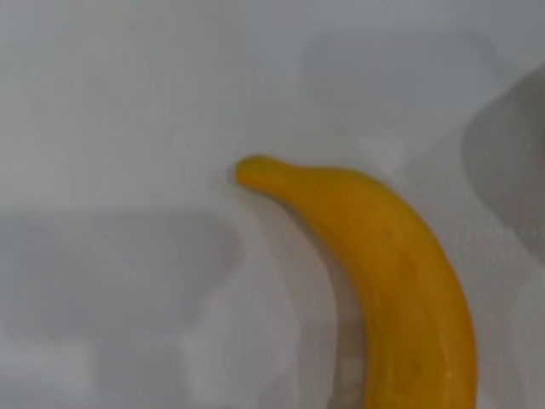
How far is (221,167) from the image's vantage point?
24.3 centimetres

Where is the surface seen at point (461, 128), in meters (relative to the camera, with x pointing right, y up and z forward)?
(0.095, 0.039, 0.257)

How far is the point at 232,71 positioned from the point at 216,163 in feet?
0.154

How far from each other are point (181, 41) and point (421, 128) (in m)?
0.124

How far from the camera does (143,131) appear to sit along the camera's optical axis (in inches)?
9.58

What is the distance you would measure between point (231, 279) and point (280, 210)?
0.039 metres

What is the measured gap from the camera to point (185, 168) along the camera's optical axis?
0.241m

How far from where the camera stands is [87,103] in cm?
24.4

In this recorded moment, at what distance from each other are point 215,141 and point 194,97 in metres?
0.024

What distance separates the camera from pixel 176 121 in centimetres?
24.5

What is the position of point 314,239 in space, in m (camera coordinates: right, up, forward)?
(0.022, -0.015, 0.239)

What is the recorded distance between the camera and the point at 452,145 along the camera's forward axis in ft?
0.835

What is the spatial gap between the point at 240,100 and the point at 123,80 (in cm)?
5.6

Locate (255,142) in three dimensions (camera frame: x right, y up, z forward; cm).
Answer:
(-0.5, 3.0, 24.6)

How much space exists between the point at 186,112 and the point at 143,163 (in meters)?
0.031

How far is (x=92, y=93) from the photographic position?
24.5 cm

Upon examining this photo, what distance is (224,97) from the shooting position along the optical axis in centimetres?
24.9

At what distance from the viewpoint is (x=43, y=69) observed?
0.246m
